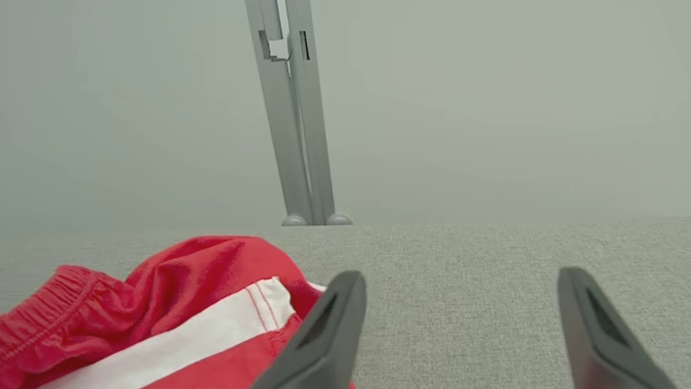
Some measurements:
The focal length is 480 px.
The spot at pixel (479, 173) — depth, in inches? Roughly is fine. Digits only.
28

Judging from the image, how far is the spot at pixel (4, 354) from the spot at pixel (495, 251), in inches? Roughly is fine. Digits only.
12

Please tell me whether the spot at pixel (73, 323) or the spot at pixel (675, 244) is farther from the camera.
spot at pixel (675, 244)

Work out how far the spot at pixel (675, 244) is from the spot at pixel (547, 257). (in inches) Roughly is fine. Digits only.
5

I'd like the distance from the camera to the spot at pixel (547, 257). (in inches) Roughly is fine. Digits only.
14

